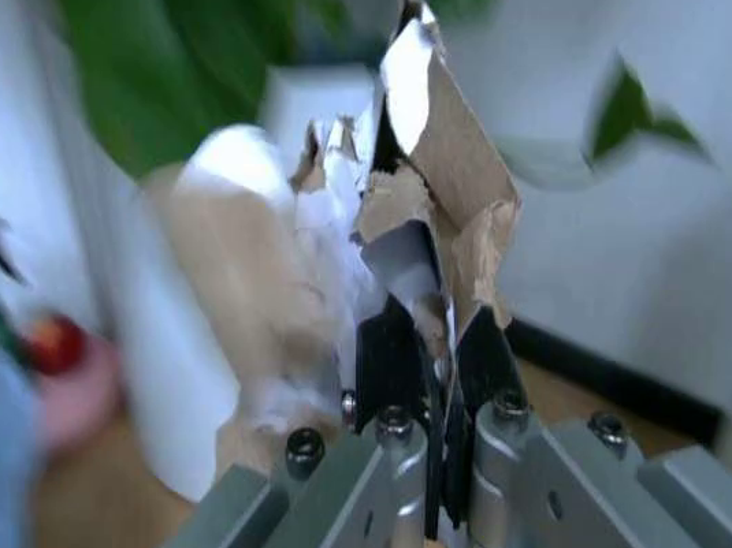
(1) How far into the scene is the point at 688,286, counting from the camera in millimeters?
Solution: 670
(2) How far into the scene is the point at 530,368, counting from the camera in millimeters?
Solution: 742
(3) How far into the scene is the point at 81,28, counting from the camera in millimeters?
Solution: 261
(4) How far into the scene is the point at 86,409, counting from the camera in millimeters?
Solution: 608
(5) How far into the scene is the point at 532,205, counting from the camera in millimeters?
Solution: 745
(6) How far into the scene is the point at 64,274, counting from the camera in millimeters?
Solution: 689
